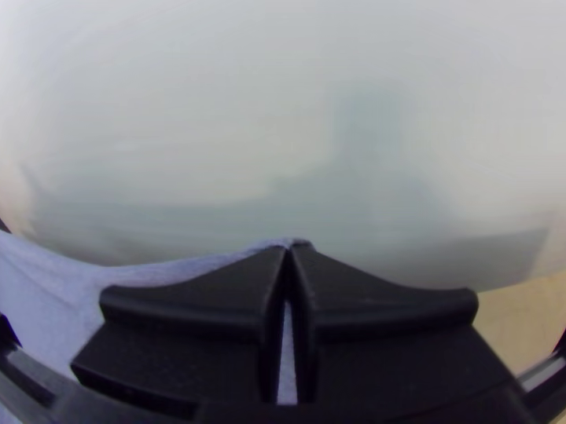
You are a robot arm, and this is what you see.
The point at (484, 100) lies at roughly 180 millimeters from the camera.
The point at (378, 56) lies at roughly 179 millimeters from the camera.
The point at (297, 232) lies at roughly 343 millimeters from the camera.
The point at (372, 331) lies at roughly 39 millimeters from the camera.
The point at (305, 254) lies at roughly 81 millimeters from the camera.
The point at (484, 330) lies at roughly 160 millimeters from the camera.
